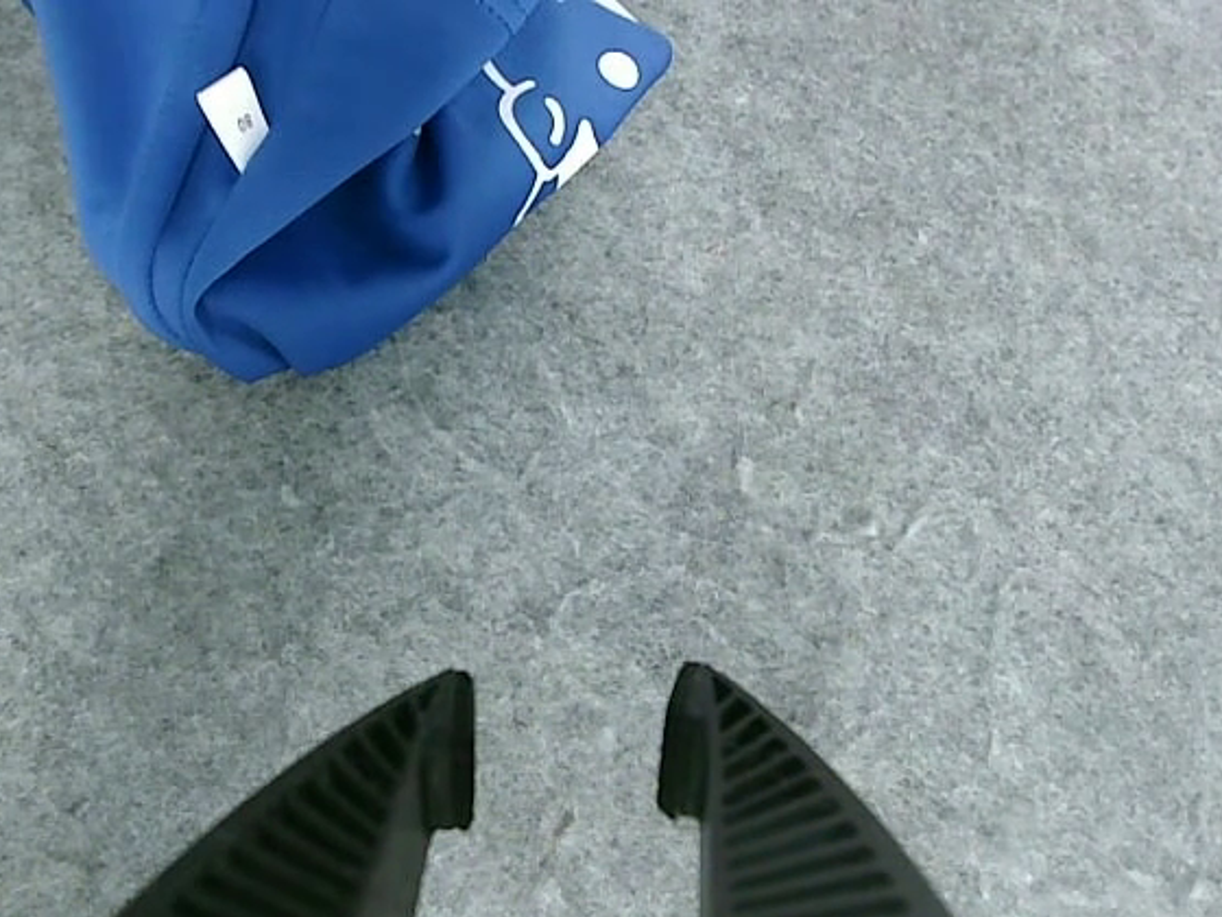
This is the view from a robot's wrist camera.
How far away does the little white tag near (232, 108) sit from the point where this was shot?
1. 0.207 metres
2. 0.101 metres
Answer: 1
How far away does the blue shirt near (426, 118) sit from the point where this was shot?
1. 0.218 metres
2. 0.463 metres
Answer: 1
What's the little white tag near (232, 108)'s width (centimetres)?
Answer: 1.1 centimetres
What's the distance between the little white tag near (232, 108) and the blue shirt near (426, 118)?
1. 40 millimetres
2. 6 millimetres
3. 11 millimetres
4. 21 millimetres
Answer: 1
